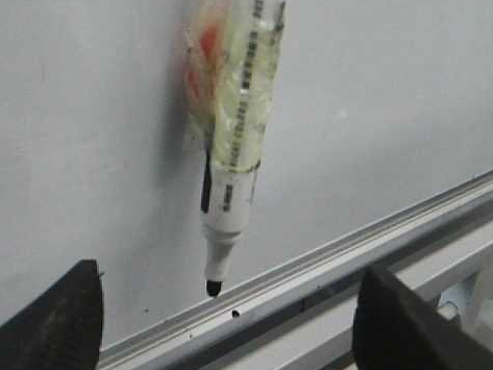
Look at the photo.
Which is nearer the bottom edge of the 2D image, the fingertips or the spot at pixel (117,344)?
the spot at pixel (117,344)

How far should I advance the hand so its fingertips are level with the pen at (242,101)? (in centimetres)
3.0

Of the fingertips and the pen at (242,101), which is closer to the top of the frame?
the pen at (242,101)

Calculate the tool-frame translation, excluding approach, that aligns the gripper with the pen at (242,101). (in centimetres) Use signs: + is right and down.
[0.3, -3.8]

